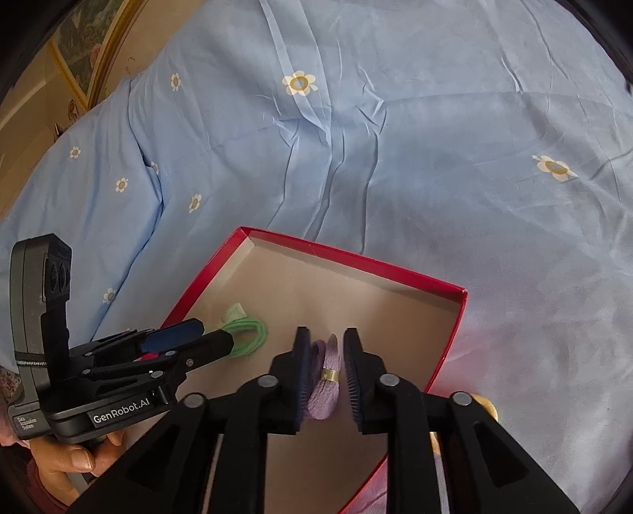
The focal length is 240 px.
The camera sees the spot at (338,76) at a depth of 9.8 inches.
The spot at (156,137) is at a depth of 18.1 inches.
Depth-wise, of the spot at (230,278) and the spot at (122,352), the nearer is the spot at (122,352).
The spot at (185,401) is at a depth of 2.5 inches.
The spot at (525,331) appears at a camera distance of 3.9 inches.
